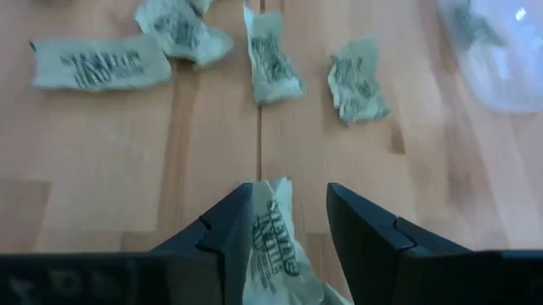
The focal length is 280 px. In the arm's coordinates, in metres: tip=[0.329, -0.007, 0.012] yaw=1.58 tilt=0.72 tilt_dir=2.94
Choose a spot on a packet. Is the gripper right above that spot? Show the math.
Packet: pixel (83, 64)
Going straight down, the gripper lands at: (284, 205)
Gap right in the picture ~ -0.094 m
Gap up in the picture ~ 0.060 m
Picture right, in the arm's axes = (cos(yaw), sin(yaw)) = (cos(1.58), sin(1.58)) = (-0.009, 1.000)
Picture up, in the arm's axes = (-sin(yaw), cos(yaw)) = (-1.000, -0.009)
Move = gap right * picture right + gap up * picture up = -0.094 * (-0.009, 1.000) + 0.060 * (-1.000, -0.009) = (-0.059, -0.095) m
New position = tip + move = (0.329, -0.007) + (-0.059, -0.095) = (0.270, -0.102) m
Distance to move = sqrt((-0.059)**2 + (-0.095)**2) = 0.112 m
Lined up (within 0.02 m)? 0.112 >= 0.02, so no
